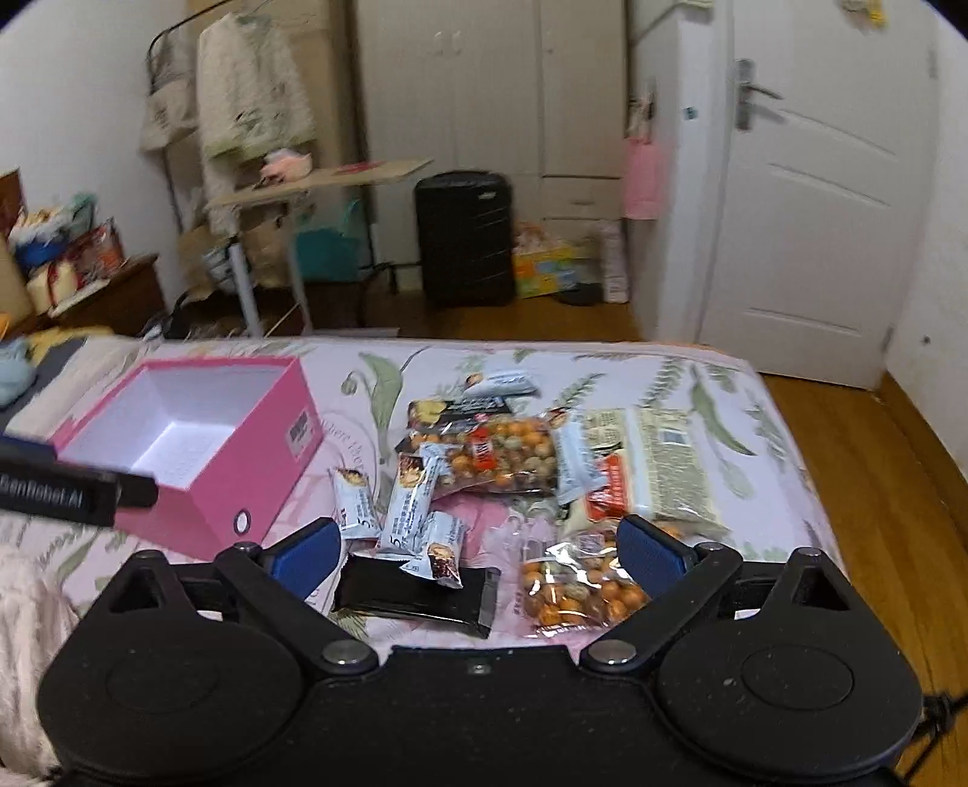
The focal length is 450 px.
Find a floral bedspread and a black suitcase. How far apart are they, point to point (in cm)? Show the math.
Floral bedspread: pixel (364, 386), depth ~ 60.4 cm
Black suitcase: pixel (465, 220), depth ~ 157.3 cm
Gap in the image plane ~ 71.4 cm
Depth gap = 157.3 - 60.4 = 96.9 cm
Straight-line distance = sqrt(gap in the image plane**2 + depth gap**2) = sqrt(71.4**2 + 96.9**2) = 120.4 cm
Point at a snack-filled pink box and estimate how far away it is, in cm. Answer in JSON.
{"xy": [203, 433], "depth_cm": 54.5}
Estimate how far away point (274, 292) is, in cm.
167.5
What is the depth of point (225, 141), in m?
1.167
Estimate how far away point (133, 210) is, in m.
1.373
